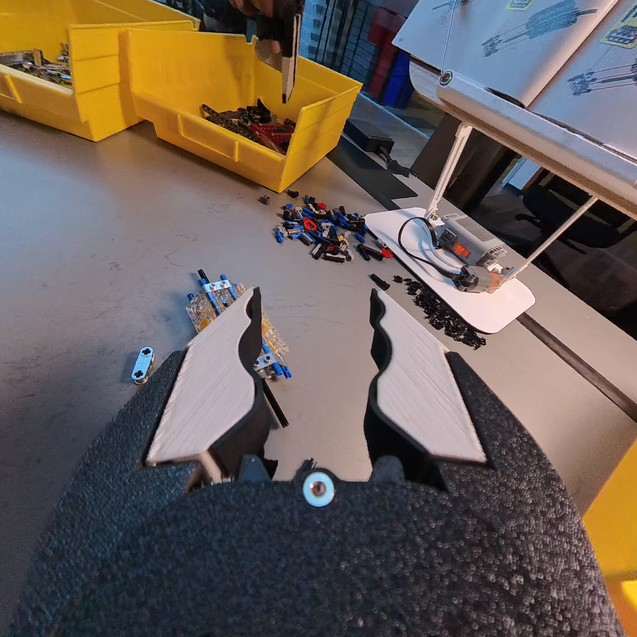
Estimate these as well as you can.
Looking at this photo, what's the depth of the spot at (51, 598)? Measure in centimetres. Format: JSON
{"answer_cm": 4}

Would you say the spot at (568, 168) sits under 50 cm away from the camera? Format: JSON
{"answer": true}

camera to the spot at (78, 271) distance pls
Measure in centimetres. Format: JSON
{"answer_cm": 21}

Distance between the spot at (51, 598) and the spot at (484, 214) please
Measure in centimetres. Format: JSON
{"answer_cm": 296}

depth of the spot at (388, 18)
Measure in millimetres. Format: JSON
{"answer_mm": 3696}

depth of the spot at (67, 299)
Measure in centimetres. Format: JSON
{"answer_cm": 19}

